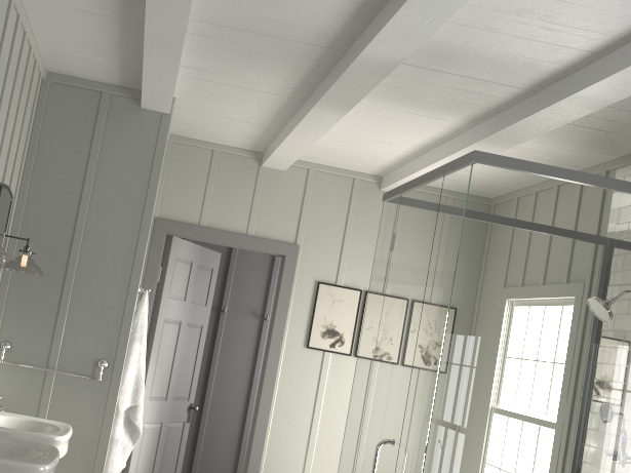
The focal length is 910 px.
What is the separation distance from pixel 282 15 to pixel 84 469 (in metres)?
2.76

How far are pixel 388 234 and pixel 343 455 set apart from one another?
1.10 m

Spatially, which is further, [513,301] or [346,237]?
[346,237]

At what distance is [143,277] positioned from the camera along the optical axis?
603cm

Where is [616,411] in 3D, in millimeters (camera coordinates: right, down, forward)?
(1110, 655, 3526)

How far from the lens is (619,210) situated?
360cm

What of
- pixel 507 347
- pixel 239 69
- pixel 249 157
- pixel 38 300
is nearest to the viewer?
pixel 507 347

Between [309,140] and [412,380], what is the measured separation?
197cm

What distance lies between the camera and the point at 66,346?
4.92m

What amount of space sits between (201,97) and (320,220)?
157 centimetres

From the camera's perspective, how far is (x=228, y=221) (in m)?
6.19

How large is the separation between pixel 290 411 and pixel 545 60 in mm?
3306

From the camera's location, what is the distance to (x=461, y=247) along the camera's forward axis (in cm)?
346

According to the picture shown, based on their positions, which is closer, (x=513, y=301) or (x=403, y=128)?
(x=513, y=301)

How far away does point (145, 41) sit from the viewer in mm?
3859

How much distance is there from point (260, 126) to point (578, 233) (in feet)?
8.07

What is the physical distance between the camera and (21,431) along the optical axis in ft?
13.4

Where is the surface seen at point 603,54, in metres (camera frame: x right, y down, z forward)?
(1.06, -0.67, 3.51)

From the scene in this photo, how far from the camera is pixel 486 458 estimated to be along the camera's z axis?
341 cm

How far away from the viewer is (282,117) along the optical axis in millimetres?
5218

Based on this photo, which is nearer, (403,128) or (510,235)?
(510,235)

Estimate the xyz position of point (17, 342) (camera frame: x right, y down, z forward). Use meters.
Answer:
(-1.64, 0.59, 4.86)

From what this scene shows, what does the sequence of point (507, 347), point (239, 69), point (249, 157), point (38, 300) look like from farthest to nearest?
point (249, 157)
point (38, 300)
point (239, 69)
point (507, 347)
